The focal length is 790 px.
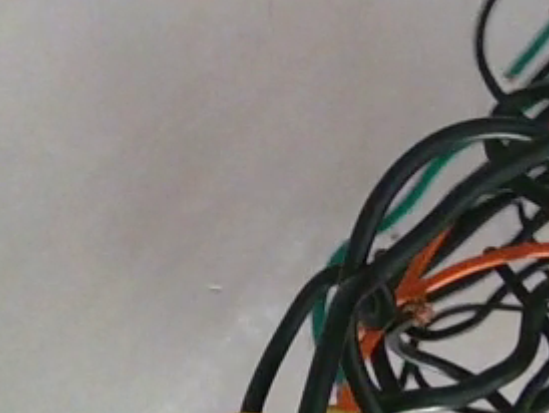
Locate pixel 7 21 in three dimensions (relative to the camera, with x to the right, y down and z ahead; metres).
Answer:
(-0.051, -0.035, 0.148)

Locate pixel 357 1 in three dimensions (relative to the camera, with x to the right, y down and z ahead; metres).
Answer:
(0.020, -0.051, 0.192)

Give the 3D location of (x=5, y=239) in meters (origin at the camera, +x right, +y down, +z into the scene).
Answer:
(-0.051, 0.006, 0.149)

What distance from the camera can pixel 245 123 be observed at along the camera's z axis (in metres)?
0.18

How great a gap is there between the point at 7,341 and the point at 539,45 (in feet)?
0.53

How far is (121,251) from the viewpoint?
0.16 meters

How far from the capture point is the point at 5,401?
14.9 cm

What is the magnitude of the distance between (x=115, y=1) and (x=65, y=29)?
1.2 centimetres

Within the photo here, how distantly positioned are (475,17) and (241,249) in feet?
0.31

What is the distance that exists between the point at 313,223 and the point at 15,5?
81 millimetres

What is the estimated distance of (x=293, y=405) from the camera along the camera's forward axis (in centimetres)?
18.3

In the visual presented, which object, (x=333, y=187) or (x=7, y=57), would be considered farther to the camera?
(x=333, y=187)

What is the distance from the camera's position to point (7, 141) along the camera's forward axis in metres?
0.15

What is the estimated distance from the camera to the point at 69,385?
0.15 metres

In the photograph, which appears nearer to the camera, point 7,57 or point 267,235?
point 7,57

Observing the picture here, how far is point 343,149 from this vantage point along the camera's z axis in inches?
7.47

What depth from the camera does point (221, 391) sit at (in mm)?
173

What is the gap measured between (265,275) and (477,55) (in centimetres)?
8.7

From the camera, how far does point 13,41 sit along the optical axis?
5.87 inches
